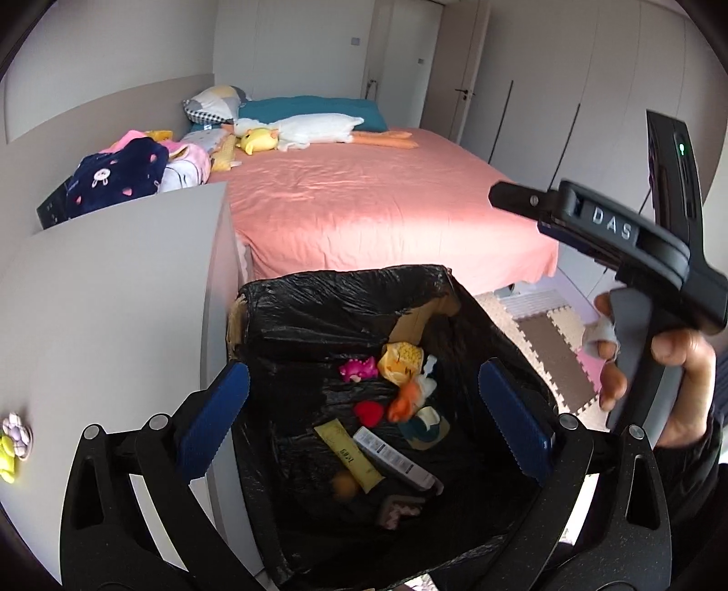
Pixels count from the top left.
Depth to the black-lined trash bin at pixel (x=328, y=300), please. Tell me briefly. Looks like 39.6 centimetres.
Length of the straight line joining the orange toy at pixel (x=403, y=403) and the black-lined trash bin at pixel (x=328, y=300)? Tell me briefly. It's about 20.6 centimetres.
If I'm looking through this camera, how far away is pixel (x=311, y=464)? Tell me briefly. It's about 37.4 centimetres away.
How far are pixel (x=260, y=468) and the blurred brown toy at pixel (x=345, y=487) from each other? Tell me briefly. Around 20.3 centimetres, point to point.
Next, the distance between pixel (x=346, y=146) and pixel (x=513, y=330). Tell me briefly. Around 133.4 centimetres.
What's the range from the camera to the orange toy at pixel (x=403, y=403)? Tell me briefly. It's about 42.8 centimetres away.
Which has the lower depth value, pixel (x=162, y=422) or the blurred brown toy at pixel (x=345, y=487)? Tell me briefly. Should be pixel (x=162, y=422).
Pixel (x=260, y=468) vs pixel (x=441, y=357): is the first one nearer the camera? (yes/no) Yes
